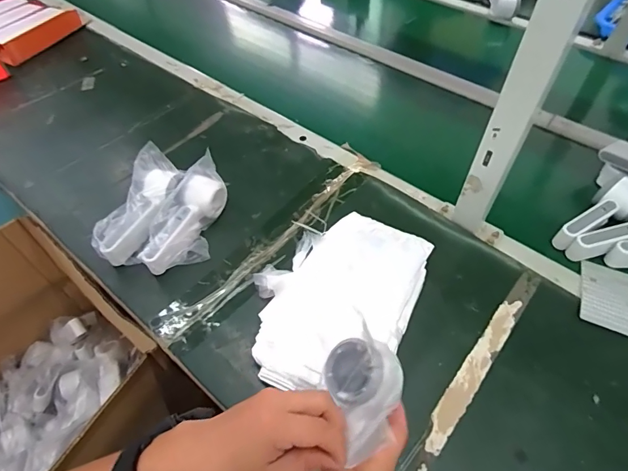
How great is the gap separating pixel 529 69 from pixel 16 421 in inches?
41.19

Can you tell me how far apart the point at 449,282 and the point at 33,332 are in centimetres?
94.0

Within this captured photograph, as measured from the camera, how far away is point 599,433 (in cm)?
44.2

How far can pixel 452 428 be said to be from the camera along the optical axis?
45.1 centimetres

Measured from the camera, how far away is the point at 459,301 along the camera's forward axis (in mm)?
547

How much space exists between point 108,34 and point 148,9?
1.994 feet

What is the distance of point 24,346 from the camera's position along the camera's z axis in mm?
939

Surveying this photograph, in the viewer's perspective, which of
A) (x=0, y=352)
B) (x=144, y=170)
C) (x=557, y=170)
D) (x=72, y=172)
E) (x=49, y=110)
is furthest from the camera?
(x=557, y=170)

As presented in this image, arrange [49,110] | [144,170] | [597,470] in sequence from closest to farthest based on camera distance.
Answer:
[597,470] → [144,170] → [49,110]

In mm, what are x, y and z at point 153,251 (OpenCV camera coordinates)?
(-218, 22, 549)

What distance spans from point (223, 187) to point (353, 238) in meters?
0.222

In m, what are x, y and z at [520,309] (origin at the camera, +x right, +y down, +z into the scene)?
(0.273, 0.098, 0.535)

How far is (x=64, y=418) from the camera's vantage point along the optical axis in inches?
30.99

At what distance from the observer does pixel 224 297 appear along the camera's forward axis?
552 mm

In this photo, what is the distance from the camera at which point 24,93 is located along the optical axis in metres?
0.848

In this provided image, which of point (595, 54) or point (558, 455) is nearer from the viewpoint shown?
point (558, 455)

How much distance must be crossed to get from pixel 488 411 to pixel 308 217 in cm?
34.4

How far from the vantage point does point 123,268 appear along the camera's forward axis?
58.3cm

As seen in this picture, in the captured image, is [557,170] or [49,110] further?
[557,170]

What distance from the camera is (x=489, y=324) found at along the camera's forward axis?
0.523 meters

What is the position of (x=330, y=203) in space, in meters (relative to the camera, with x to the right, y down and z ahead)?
(0.027, -0.051, 0.644)

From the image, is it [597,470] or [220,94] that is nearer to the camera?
[597,470]

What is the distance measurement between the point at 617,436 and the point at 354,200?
0.434m
